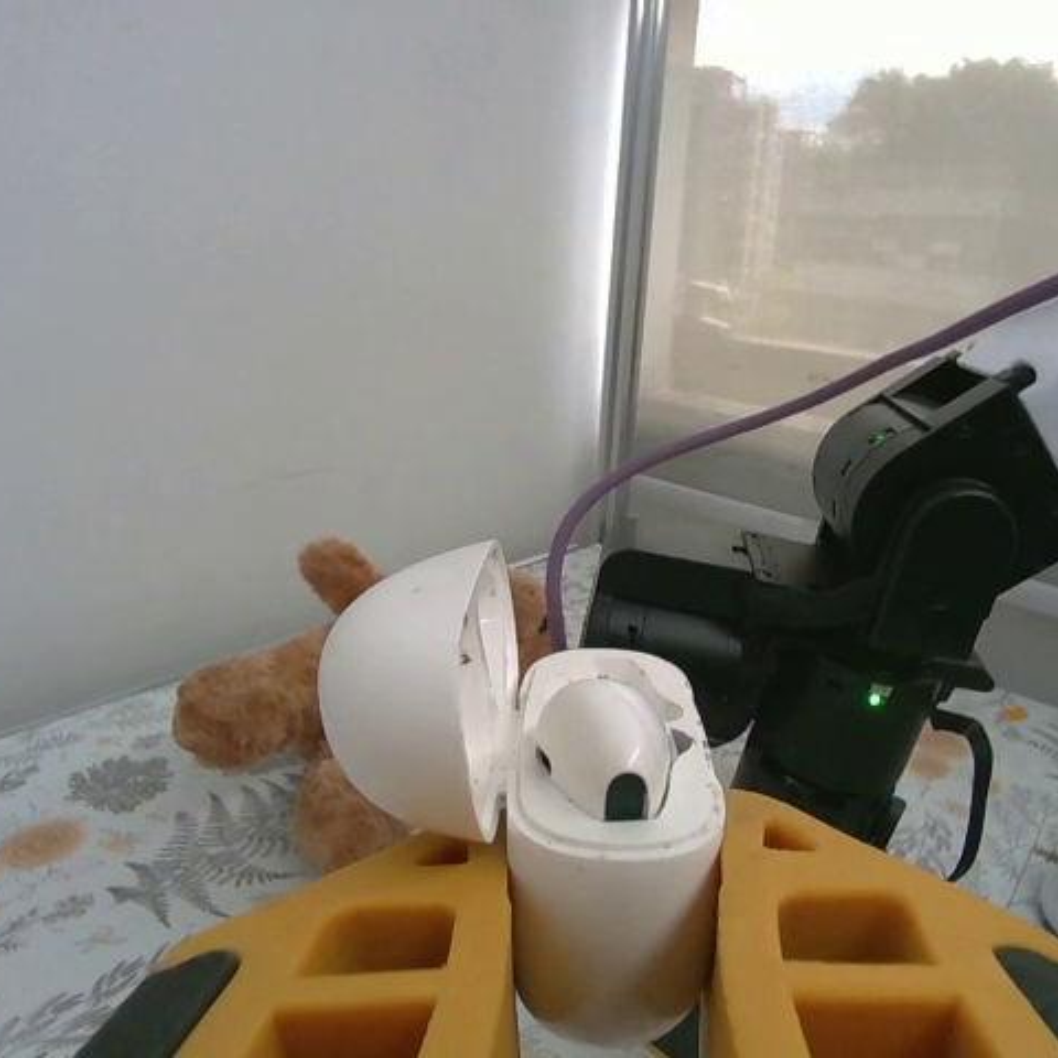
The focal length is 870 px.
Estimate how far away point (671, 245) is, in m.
0.964
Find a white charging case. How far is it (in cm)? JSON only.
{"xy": [430, 710], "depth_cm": 7.6}
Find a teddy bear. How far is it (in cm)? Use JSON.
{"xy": [243, 710], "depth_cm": 45.4}
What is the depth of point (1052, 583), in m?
0.797
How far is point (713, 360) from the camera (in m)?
0.973
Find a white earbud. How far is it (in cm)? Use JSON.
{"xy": [600, 737], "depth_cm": 7.9}
